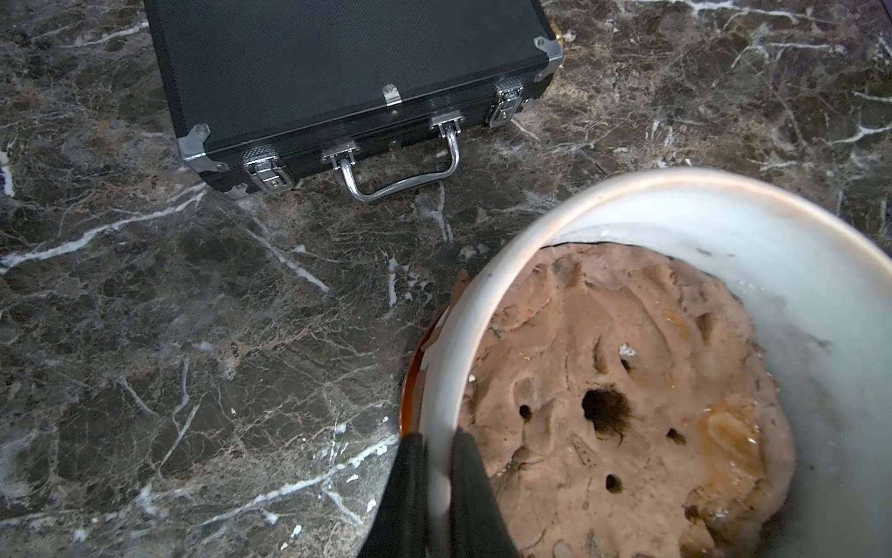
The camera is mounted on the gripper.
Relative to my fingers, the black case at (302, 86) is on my left.
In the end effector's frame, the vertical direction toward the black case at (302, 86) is up.
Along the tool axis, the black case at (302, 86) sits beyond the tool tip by 19.6 centimeters.
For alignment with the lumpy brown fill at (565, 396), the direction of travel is right.
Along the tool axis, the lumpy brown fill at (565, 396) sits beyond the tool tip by 3.5 centimeters.
